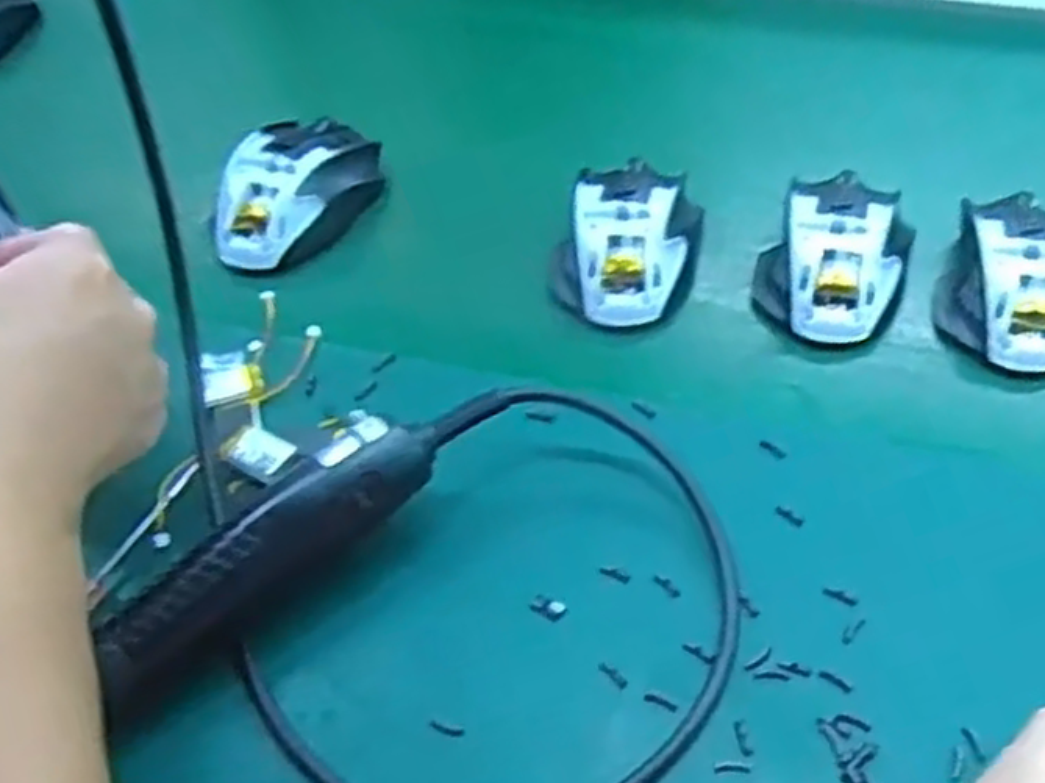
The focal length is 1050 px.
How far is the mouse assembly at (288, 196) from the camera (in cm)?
59.1
